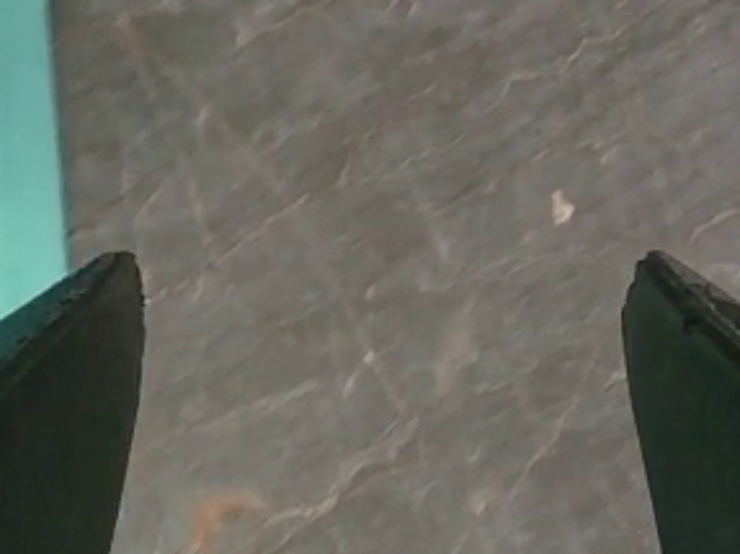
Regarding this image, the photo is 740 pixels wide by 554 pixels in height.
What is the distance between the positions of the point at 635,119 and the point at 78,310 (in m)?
0.237

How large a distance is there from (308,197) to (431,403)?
2.73 inches

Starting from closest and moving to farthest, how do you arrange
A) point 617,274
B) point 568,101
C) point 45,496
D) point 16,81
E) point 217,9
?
point 45,496
point 16,81
point 217,9
point 568,101
point 617,274

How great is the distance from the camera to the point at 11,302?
241 mm

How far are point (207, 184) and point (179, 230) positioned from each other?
0.012 meters

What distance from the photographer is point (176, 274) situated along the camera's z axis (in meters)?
0.259

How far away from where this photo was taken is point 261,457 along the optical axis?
0.921ft

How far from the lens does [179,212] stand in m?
0.257

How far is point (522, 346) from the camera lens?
318 mm

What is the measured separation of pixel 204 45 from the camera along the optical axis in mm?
252

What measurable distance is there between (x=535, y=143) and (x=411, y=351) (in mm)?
67

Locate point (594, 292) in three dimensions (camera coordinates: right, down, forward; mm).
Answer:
(66, 4, 328)

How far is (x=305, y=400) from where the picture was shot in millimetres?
284

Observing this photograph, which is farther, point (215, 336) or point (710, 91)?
point (710, 91)

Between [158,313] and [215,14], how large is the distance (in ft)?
0.229

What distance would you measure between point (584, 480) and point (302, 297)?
0.116 meters

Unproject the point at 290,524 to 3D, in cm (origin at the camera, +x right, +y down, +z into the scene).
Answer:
(-2.0, 6.1, 28.9)

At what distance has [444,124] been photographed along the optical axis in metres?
0.290

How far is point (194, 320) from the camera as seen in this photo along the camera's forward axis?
0.867ft

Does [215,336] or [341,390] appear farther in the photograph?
[341,390]

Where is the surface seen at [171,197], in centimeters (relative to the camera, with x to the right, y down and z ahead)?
(-4.5, -1.9, 25.5)

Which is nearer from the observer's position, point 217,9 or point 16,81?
point 16,81

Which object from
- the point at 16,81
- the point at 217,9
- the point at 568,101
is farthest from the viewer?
the point at 568,101
